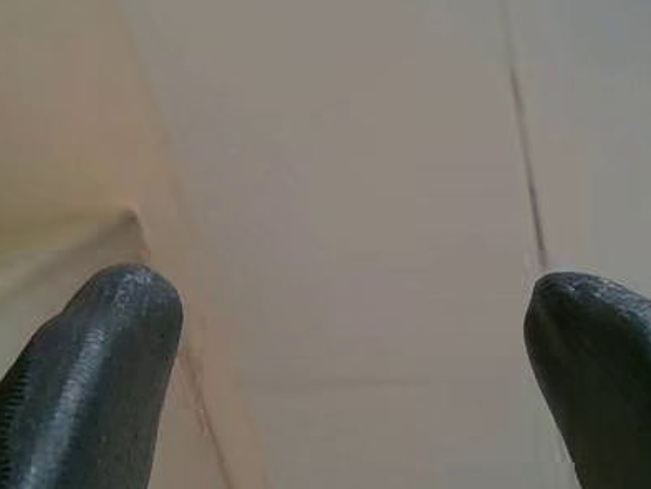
i need the depth for the spot at <33, 353>
I need it in meters. 0.070
Depth reading at the spot at <83, 392> in meters? 0.066
Looking at this photo, what's the depth of the spot at <640, 342> in meters? 0.073
If you measured straight from the spot at <640, 342> to the spot at <10, 410> with a ruler, what would you get in meters? 0.065
Could you work out the distance between the spot at <60, 383> and the spot at <33, 353> in meters? 0.007
